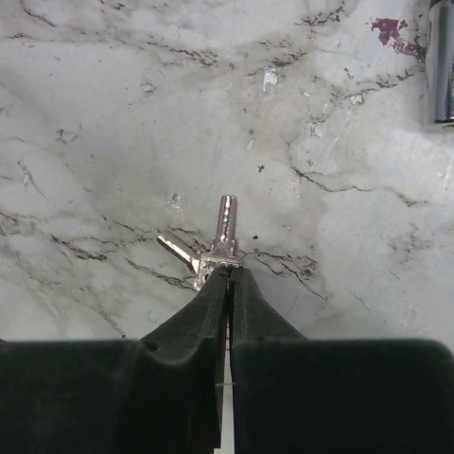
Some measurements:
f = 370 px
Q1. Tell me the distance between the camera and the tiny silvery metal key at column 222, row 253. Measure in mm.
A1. It's 158mm away.

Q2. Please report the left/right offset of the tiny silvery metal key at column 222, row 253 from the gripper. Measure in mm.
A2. Just about 6mm to the left.

